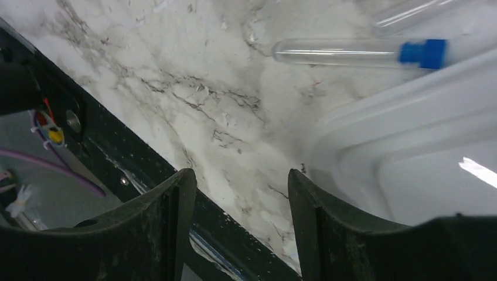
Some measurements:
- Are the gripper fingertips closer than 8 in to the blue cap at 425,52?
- yes
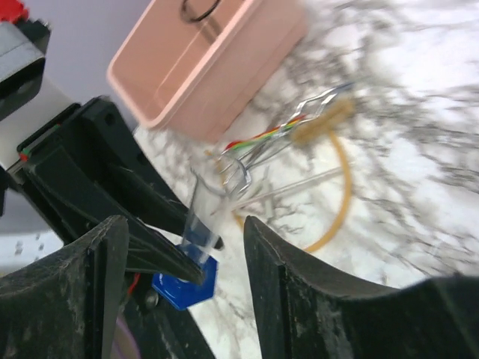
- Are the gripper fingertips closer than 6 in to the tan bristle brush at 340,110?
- no
